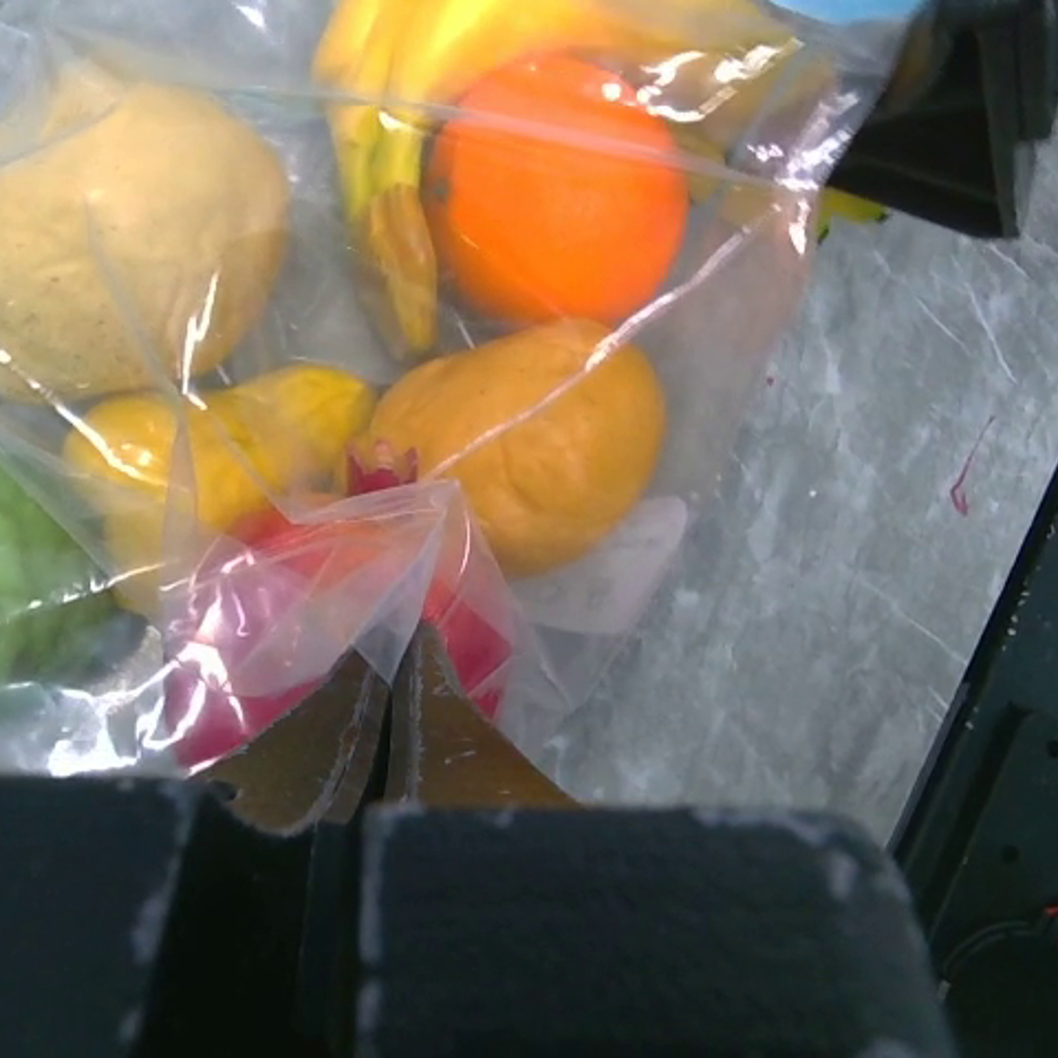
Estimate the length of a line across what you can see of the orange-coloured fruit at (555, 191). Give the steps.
Physical span ≈ 6.9 cm
Edges: (552, 56), (558, 318)
Span in pixels = √((558 - 552)² + (318 - 56)²) = 262 px
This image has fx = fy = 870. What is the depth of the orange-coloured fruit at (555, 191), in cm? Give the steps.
Depth = focal length × physical span / span in pixels = 870 × 6.9 / 262 = 22.9 cm
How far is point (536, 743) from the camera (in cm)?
26.7
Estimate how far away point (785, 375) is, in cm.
30.2
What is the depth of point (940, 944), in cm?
27.5
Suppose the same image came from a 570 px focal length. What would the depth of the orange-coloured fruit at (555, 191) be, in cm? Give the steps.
Depth = focal length × physical span / span in pixels = 570 × 6.9 / 262 = 15.0 cm
